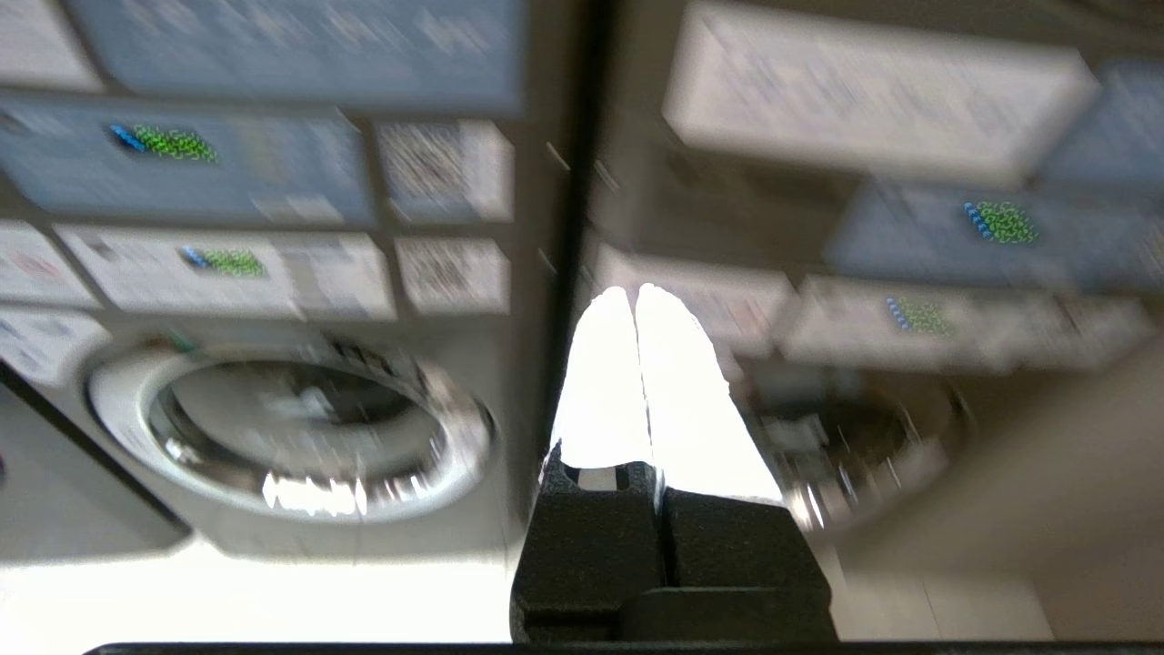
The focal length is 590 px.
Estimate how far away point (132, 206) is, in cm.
51.7
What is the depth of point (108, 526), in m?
1.126
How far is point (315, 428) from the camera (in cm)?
86.1
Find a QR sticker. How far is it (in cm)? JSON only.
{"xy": [455, 269], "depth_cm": 61.6}
